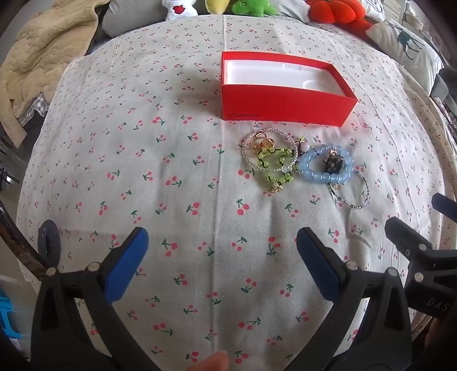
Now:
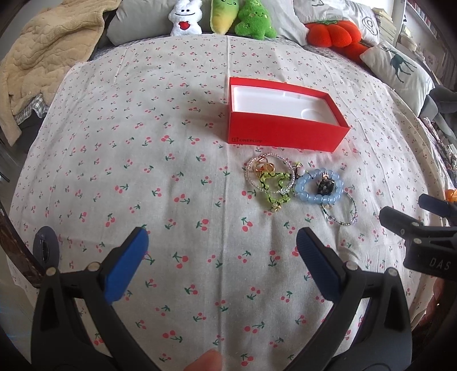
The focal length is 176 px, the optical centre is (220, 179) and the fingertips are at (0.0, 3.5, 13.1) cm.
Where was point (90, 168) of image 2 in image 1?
[85, 158]
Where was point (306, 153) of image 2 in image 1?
[311, 127]
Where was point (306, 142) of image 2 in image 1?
[311, 116]
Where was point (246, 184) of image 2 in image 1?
[243, 162]
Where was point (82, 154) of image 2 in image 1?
[79, 145]
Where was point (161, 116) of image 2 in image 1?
[154, 99]
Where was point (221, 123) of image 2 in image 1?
[217, 100]
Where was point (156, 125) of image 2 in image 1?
[149, 108]
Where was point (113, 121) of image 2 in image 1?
[108, 109]
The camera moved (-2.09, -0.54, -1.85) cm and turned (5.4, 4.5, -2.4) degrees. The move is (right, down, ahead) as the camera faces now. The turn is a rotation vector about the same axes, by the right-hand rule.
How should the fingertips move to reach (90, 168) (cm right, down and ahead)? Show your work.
Match in image 1: (85, 158)
Lens distortion: too large to triangulate
Depth ≈ 20.5 cm
Right of the camera ≈ -19.0 cm
Down from the camera ≈ -1.7 cm
From the fingertips = (right, down, depth) - fingertips = (-19.0, -1.7, 20.5) - (0.0, 3.5, 13.1) = (-19.0, -5.2, 7.4) cm
Between the fingers? no
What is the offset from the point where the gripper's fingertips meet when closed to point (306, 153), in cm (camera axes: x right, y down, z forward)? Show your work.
Match in image 1: (311, 127)
Lens distortion: too large to triangulate
Depth ≈ 23.6 cm
Right of the camera ≈ 12.6 cm
Down from the camera ≈ -4.0 cm
From the fingertips = (right, down, depth) - fingertips = (12.6, -4.0, 23.6) - (0.0, 3.5, 13.1) = (12.6, -7.5, 10.5) cm
Between the fingers? no
